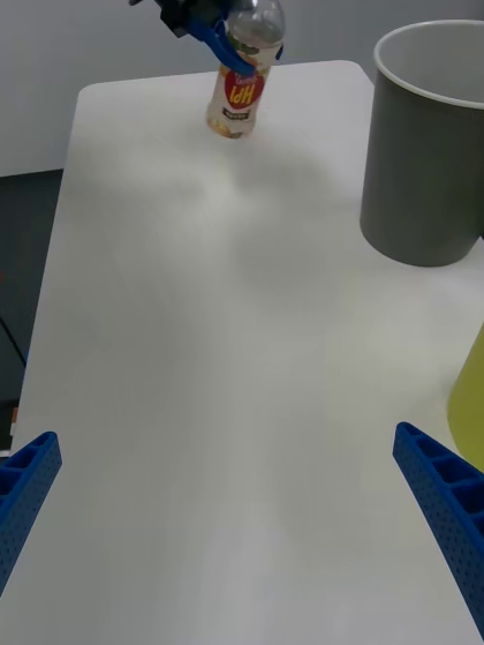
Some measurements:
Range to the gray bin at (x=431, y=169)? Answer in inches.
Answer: 18.3 in
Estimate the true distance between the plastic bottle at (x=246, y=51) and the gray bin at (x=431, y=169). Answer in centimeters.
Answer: 27.0 cm
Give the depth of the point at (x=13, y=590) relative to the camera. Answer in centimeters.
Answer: 34.1 cm
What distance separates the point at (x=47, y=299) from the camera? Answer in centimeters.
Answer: 51.6 cm
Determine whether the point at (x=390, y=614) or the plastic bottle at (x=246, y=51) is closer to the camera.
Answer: The point at (x=390, y=614)
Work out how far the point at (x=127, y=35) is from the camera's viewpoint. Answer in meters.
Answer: 1.529 m
